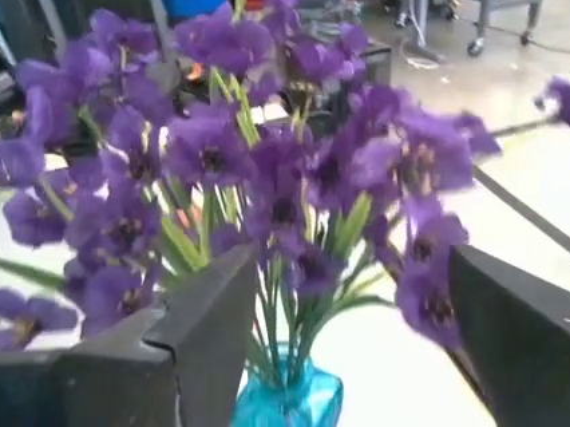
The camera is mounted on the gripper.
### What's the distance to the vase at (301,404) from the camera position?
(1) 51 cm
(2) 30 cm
(2)

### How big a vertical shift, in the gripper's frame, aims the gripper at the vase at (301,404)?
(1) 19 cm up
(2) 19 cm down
(2)

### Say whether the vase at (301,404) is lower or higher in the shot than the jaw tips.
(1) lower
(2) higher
(1)

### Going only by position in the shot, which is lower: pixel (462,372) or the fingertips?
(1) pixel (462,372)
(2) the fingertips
(1)

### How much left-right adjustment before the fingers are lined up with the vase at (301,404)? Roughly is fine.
2 cm to the left

